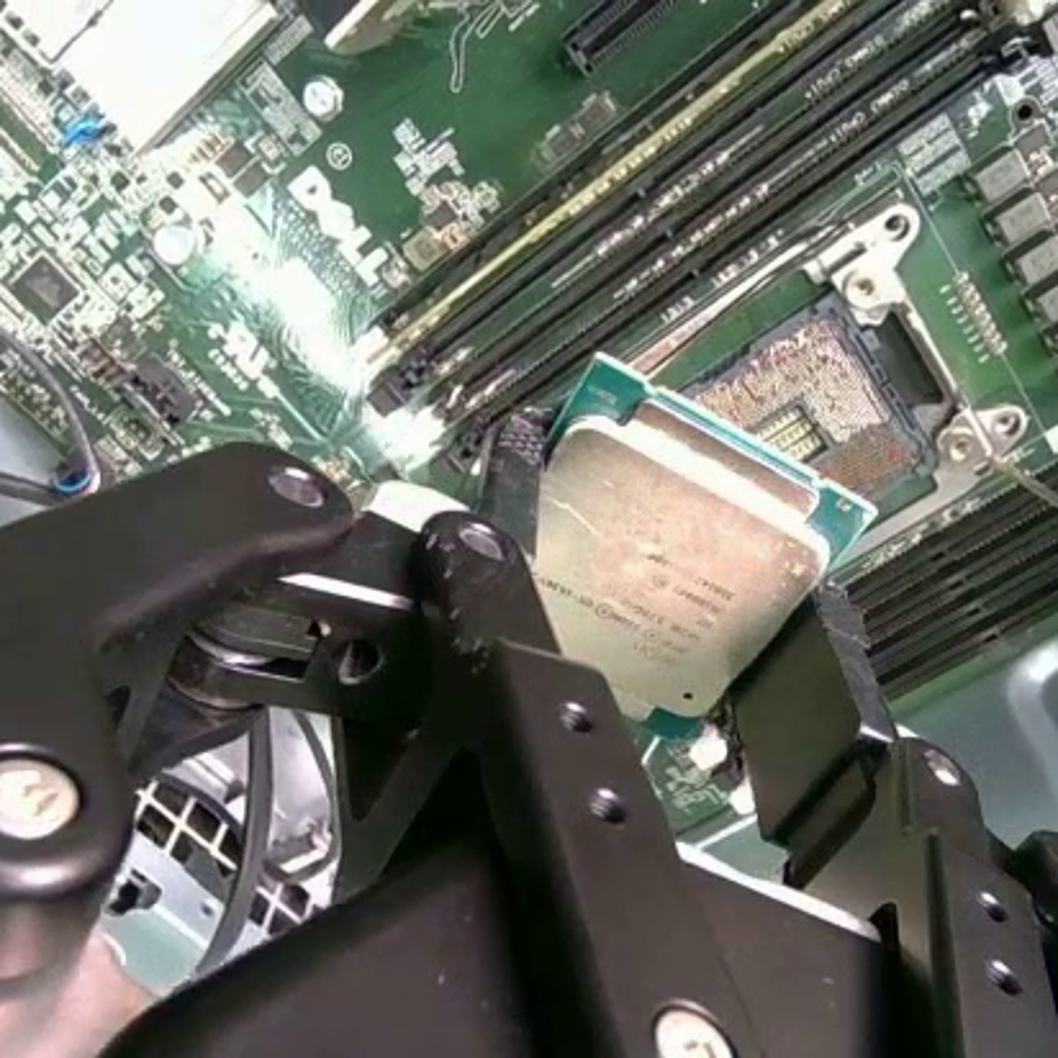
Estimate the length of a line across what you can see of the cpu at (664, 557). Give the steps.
True size ≈ 4.2 cm
Endpoints: (539, 484), (781, 625)
Size in pixels = √((781 - 539)² + (625 - 484)²) = 280 px
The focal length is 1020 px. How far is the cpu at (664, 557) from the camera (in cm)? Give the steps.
Distance from the camera = focal length · true size / size in pixels = 1020 · 4.2 / 280 = 15.3 cm
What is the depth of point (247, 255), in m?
0.22
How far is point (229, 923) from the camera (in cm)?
23.0
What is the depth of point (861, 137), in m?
0.21
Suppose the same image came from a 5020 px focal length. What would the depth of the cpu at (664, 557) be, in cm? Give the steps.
Distance from the camera = focal length · true size / size in pixels = 5020 · 4.2 / 280 = 75.3 cm
